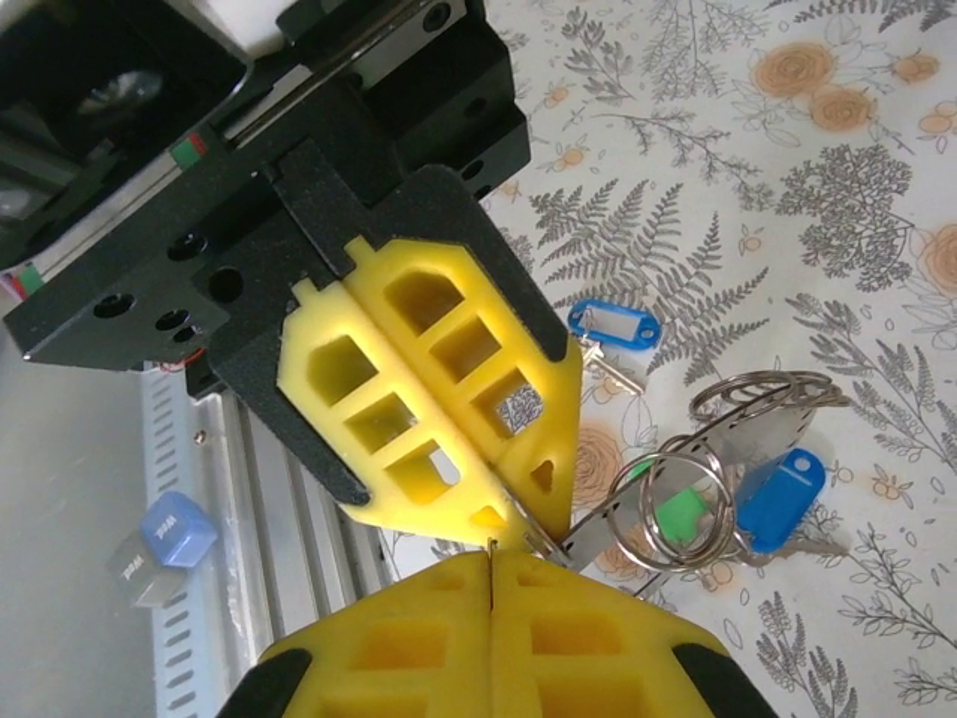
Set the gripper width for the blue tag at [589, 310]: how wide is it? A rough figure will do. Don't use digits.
Two centimetres.

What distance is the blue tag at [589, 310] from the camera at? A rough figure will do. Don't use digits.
Thirty-one centimetres.

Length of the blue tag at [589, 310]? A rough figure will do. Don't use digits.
Five centimetres.

